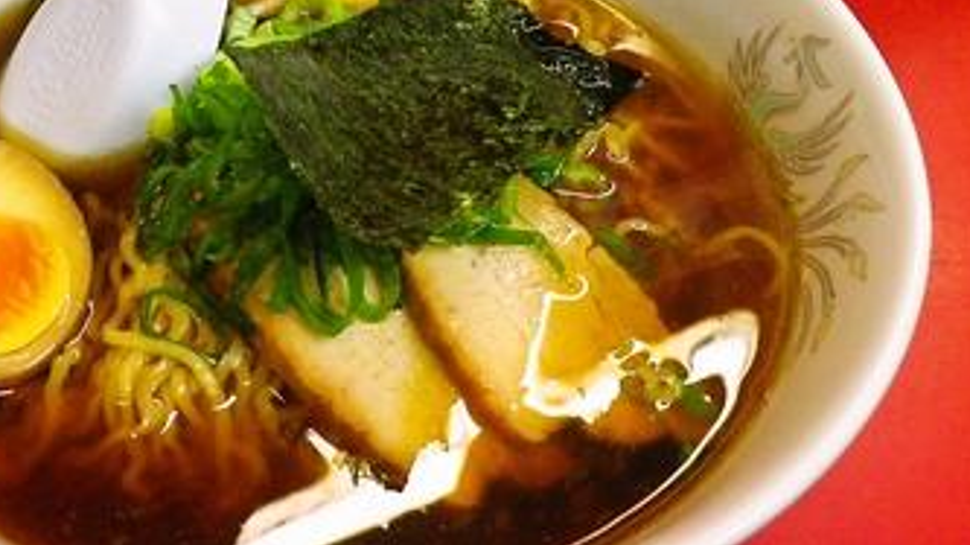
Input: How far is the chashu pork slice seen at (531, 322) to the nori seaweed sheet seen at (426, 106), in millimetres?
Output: 42 mm
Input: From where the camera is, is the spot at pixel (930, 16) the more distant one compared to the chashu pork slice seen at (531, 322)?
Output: yes
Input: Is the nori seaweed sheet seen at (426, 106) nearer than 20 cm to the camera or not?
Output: no
